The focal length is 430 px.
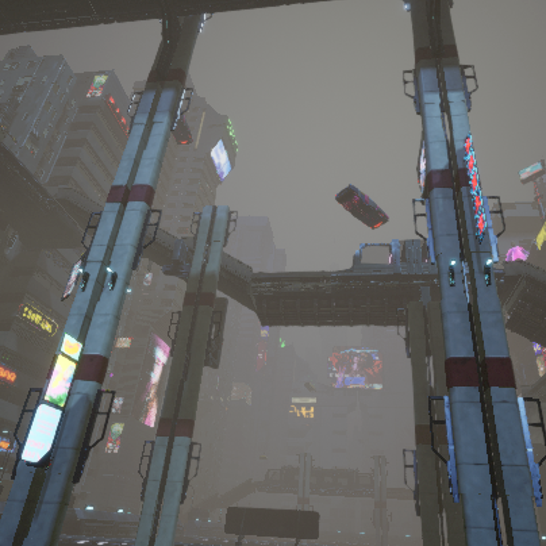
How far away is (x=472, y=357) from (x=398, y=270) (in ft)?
53.1

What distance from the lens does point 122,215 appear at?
2209cm

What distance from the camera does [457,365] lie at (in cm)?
1458

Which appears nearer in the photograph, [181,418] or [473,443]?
[473,443]

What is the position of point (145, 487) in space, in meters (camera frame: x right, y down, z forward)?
(-7.45, 12.76, 24.98)

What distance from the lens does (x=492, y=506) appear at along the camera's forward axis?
1272cm

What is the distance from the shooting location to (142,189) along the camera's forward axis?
2215cm

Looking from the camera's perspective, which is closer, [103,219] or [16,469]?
[16,469]

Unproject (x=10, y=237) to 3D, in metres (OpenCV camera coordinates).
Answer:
(-26.74, -3.30, 46.94)

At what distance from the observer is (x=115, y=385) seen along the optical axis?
220 ft

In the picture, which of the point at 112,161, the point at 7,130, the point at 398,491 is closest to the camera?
the point at 7,130

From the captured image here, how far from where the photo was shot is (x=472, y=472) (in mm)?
12699

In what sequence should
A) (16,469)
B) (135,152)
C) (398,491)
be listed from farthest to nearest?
1. (398,491)
2. (135,152)
3. (16,469)

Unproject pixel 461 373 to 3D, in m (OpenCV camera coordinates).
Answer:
(6.62, 3.57, 14.40)

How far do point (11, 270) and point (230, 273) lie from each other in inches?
1067

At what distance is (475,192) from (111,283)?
51.6 feet

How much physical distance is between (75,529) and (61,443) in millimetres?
26663

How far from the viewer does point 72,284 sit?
168 feet

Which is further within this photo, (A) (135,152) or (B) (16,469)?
(A) (135,152)

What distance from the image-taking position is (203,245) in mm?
33745

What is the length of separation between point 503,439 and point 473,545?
333 centimetres

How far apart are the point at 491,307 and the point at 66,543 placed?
32.9 metres

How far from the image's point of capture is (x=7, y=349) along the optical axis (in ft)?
138
